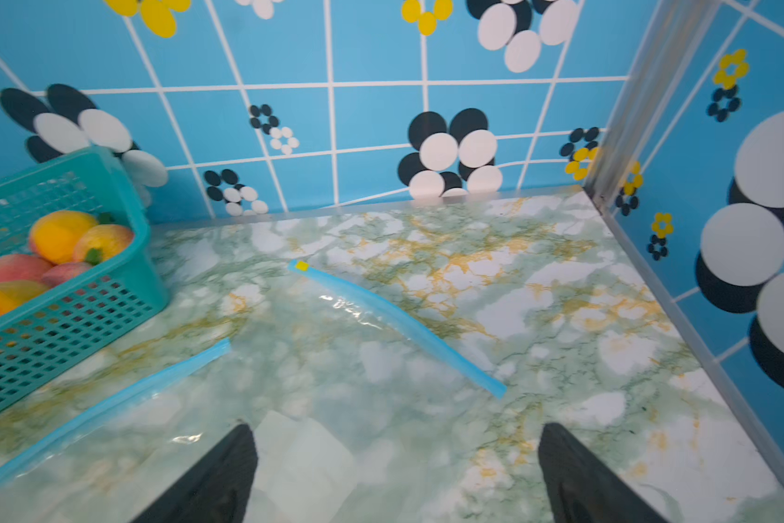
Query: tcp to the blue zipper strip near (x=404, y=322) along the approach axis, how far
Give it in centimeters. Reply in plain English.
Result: The remaining forward travel before the fingers are even with the blue zipper strip near (x=404, y=322) is 22.0 centimeters.
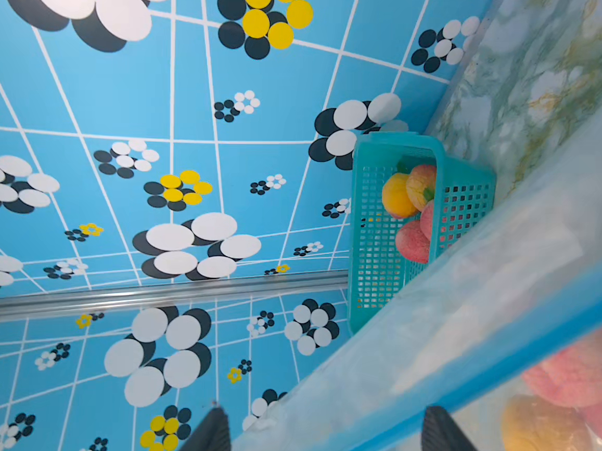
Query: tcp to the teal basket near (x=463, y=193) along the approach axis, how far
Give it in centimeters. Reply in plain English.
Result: The remaining forward travel before the fingers are even with the teal basket near (x=463, y=193) is 32.9 centimeters.
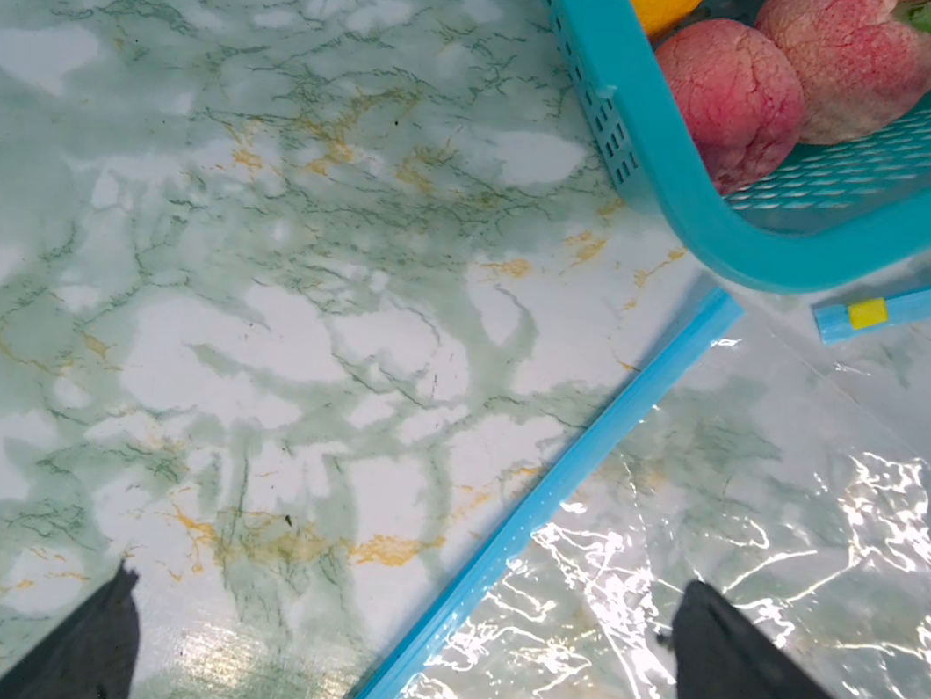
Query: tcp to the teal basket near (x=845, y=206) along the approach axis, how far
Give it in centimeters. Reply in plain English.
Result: The remaining forward travel before the fingers are even with the teal basket near (x=845, y=206) is 9.2 centimeters.
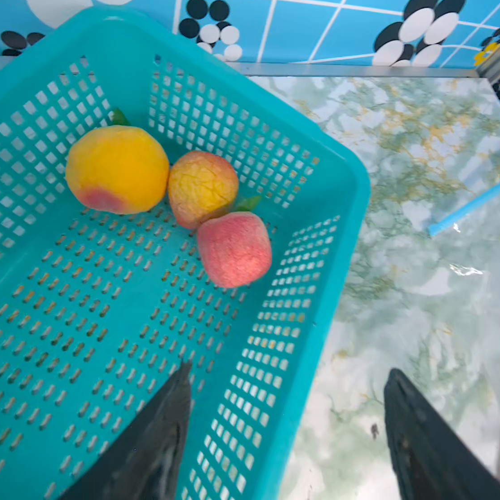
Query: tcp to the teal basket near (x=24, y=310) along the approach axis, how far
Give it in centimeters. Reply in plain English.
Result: The remaining forward travel before the fingers are even with the teal basket near (x=24, y=310) is 12.3 centimeters.
